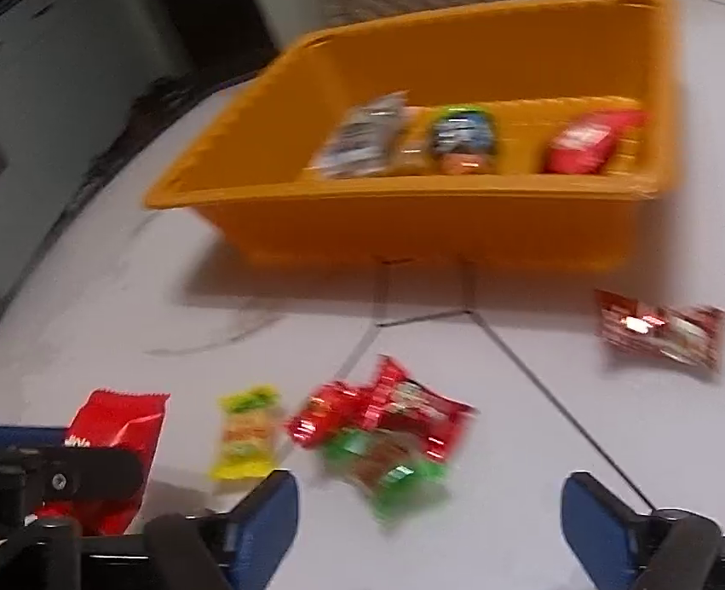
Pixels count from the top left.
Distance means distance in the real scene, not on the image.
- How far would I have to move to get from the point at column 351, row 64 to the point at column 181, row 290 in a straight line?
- around 20.7 centimeters
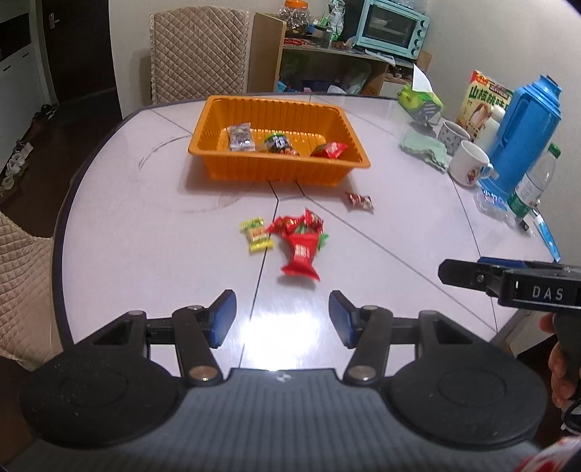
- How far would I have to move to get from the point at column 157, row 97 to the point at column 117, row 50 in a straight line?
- around 40.8 centimeters
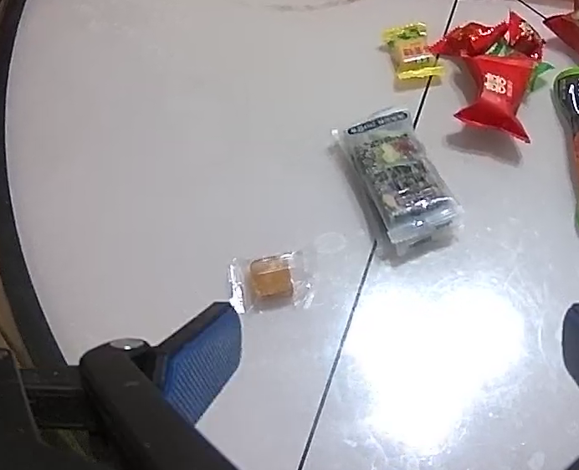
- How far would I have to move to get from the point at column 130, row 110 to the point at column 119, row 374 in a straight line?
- around 33.2 centimeters
